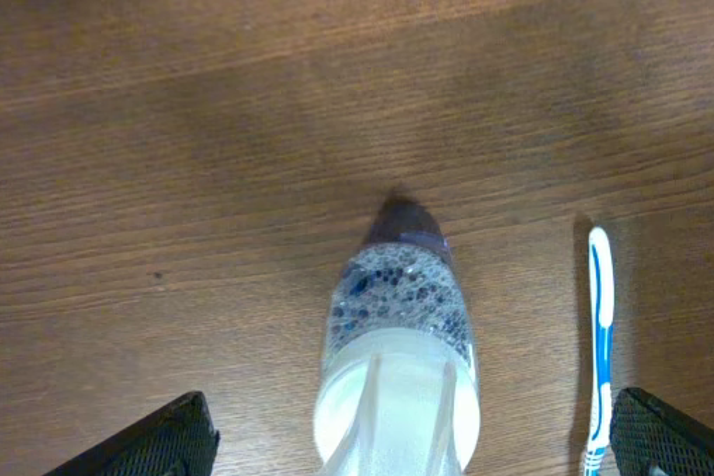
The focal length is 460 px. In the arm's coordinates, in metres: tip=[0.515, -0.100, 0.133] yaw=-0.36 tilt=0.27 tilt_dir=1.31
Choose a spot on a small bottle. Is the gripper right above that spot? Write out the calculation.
Small bottle: pixel (395, 419)
Going straight down, the gripper lands at: (412, 409)
Offset right in the picture ≈ -0.004 m
Offset up in the picture ≈ -0.001 m
Picture right, in the arm's axes = (cos(yaw), sin(yaw)) = (cos(-0.36), sin(-0.36)) = (0.936, -0.352)
Picture up, in the arm's axes = (-sin(yaw), cos(yaw)) = (0.352, 0.936)
Move = offset right · picture right + offset up · picture up = -0.004 · (0.936, -0.352) + (-0.001) · (0.352, 0.936) = (-0.004, 0.000) m
Target = tip + move = (0.515, -0.100) + (-0.004, 0.000) = (0.511, -0.100) m
Distance to move = √((-0.004)² + 0.000²) = 0.004 m
Lined up (within 0.02 m)? 0.004 < 0.02, so yes
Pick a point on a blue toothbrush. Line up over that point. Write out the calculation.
Blue toothbrush: pixel (599, 243)
Going straight down, the gripper lands at: (412, 409)
Offset right in the picture ≈ 0.084 m
Offset up in the picture ≈ 0.017 m
Picture right, in the arm's axes = (cos(yaw), sin(yaw)) = (cos(-0.36), sin(-0.36)) = (0.936, -0.352)
Picture up, in the arm's axes = (-sin(yaw), cos(yaw)) = (0.352, 0.936)
Move = offset right · picture right + offset up · picture up = 0.084 · (0.936, -0.352) + 0.017 · (0.352, 0.936) = (0.085, -0.014) m
Target = tip + move = (0.515, -0.100) + (0.085, -0.014) = (0.600, -0.114) m
Distance to move = √(0.085² + (-0.014)²) = 0.086 m
Already lined up (within 0.02 m)? 0.086 ≥ 0.02, so no
